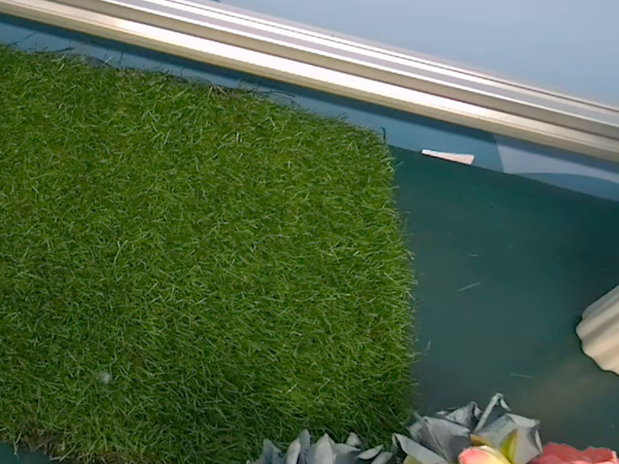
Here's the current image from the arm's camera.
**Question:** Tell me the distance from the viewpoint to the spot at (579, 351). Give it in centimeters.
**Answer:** Around 46.4 cm.

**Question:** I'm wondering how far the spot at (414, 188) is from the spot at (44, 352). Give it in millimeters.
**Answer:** 330 mm

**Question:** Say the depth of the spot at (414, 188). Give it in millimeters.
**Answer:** 512 mm.

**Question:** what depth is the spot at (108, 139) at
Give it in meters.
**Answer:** Somewhere near 0.424 m.

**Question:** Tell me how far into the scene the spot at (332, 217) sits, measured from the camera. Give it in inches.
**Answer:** Roughly 17.7 in.

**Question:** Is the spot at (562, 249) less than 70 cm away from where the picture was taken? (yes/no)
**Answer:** yes

